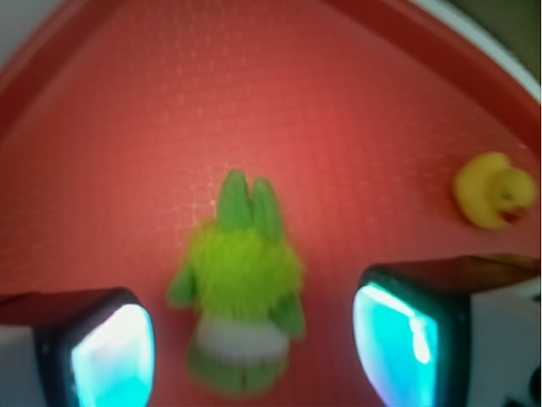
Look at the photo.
Q: Say how far the surface at x=182, y=209 is from the surface at x=372, y=246.
[a] 7 inches
[b] 3 inches
A: [b]
Q: Is the camera more than 3 inches away from the surface at x=182, y=209?
[a] No
[b] Yes
A: [b]
Q: From this vantage point, how far off is the surface at x=117, y=14?
[a] 3 inches
[b] 6 inches
[c] 2 inches
A: [b]
Q: What's the distance to the surface at x=372, y=246 from the camera position?
[a] 5 inches
[b] 12 inches
[c] 8 inches
A: [a]
Q: depth from camera for the surface at x=178, y=138
[a] 8 inches
[b] 5 inches
[c] 13 inches
A: [b]
